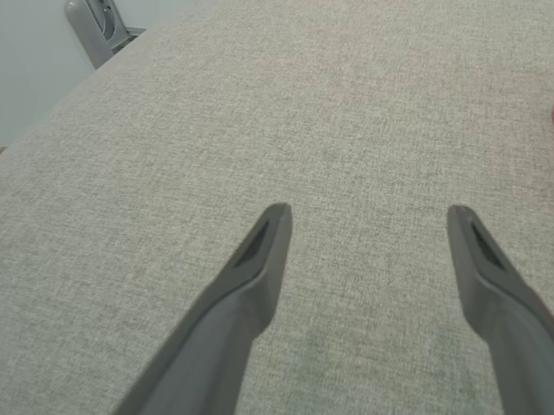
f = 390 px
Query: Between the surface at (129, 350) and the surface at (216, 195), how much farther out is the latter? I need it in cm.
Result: Roughly 3.1cm.
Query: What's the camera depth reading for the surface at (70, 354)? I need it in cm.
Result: Somewhere near 16.4cm.
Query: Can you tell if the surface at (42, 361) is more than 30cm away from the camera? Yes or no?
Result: no
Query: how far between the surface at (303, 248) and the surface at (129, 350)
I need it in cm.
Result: Close to 7.4cm.
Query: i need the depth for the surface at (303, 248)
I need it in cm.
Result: The camera is 16.3cm from the surface at (303, 248).
